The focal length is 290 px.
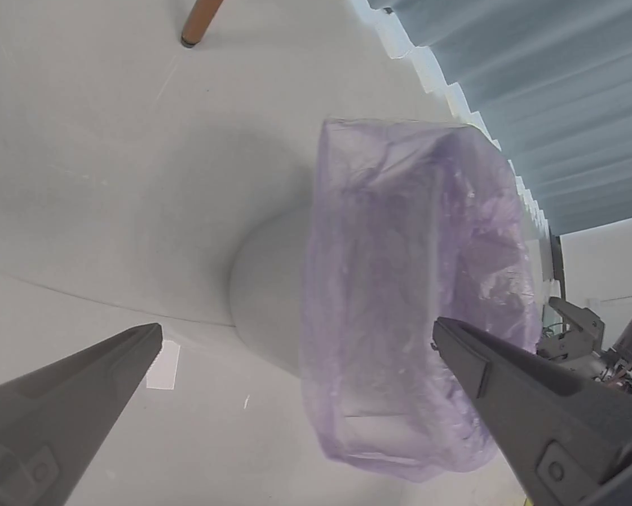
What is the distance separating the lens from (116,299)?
0.788 feet

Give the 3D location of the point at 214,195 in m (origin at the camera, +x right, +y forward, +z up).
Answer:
(-0.114, 0.313, 0.062)

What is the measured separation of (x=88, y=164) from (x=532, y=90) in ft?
3.897

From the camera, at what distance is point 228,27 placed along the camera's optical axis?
0.324 meters

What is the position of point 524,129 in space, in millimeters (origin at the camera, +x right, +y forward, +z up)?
(875, 995, 458)

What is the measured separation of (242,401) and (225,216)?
0.697ft

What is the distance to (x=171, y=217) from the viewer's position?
0.280m

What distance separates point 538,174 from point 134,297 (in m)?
1.766

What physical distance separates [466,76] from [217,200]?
0.859 m

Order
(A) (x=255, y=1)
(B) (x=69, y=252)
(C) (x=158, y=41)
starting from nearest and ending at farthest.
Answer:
(B) (x=69, y=252), (C) (x=158, y=41), (A) (x=255, y=1)

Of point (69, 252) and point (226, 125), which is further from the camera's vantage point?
point (226, 125)

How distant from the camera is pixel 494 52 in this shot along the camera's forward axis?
0.645m

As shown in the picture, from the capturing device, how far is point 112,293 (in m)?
0.238

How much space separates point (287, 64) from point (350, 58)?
19.5cm

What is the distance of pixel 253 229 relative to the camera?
346 millimetres

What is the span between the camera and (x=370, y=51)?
0.570m

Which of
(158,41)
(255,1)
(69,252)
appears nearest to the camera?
(69,252)

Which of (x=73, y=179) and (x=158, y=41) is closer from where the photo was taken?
(x=73, y=179)

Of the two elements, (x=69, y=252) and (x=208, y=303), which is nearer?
(x=69, y=252)

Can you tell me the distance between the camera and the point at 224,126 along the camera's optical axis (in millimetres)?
322

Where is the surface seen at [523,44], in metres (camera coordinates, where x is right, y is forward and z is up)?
(0.603, 0.584, 0.533)

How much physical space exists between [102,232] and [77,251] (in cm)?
2.9

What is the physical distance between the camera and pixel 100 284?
23.0 centimetres
